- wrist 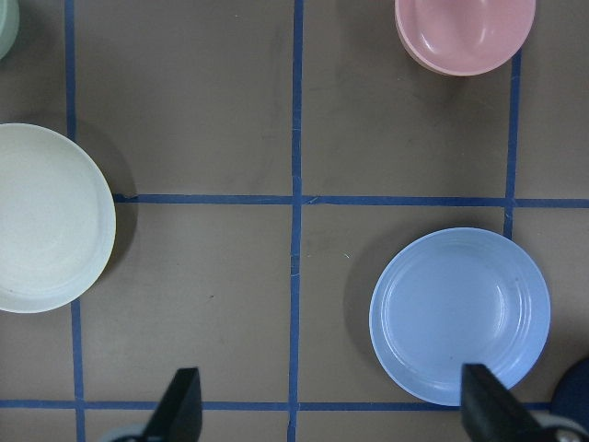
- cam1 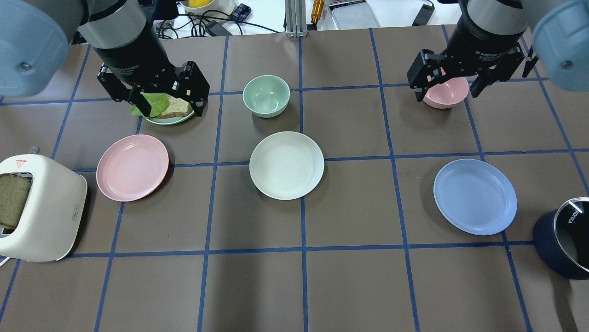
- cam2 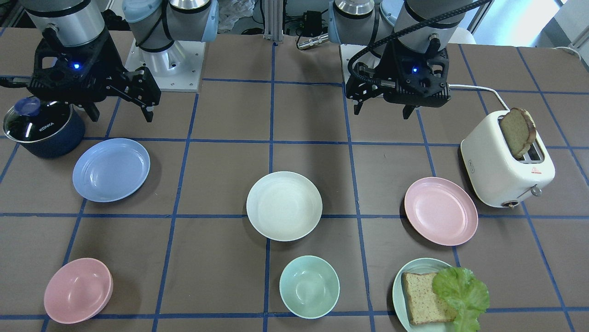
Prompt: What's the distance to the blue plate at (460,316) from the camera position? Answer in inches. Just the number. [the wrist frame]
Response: 19.2

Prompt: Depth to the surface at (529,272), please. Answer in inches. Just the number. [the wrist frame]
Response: 18.4

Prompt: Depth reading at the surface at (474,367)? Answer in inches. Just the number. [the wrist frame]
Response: 5.5

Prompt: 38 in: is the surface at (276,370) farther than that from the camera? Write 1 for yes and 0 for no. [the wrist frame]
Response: 0

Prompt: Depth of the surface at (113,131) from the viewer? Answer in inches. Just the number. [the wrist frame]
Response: 18.2

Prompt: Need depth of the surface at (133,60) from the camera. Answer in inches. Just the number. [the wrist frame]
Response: 18.0

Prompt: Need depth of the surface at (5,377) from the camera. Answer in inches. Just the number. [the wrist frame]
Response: 19.1

